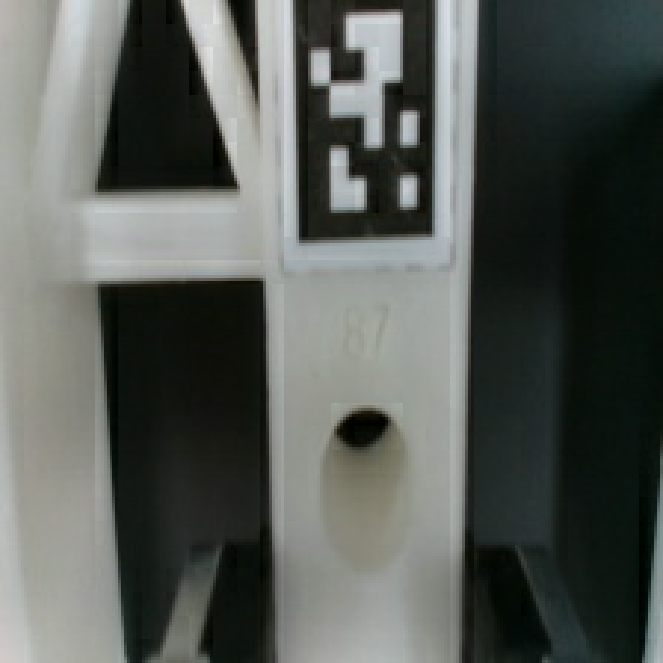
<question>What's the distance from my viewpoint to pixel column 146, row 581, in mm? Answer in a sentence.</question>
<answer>Relative to the camera, pixel column 146, row 581 sits at a depth of 131 mm.</answer>
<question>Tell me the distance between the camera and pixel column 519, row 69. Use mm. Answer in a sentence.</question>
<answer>In this image, the depth of pixel column 519, row 69 is roughly 113 mm.</answer>
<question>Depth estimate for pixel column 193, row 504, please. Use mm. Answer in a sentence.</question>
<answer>The camera is separated from pixel column 193, row 504 by 128 mm.</answer>
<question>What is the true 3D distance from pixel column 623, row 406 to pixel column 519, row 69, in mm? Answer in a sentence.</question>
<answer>Taking depth into account, pixel column 623, row 406 and pixel column 519, row 69 are 57 mm apart.</answer>
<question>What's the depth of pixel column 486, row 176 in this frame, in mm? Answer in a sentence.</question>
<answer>Judging by eye, pixel column 486, row 176 is 116 mm from the camera.</answer>
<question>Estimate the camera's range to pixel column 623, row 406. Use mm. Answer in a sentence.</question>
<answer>The camera is separated from pixel column 623, row 406 by 123 mm.</answer>
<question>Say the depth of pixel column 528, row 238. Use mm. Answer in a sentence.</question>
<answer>Judging by eye, pixel column 528, row 238 is 118 mm from the camera.</answer>
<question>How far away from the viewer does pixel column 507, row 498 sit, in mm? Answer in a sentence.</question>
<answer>In this image, the depth of pixel column 507, row 498 is roughly 127 mm.</answer>
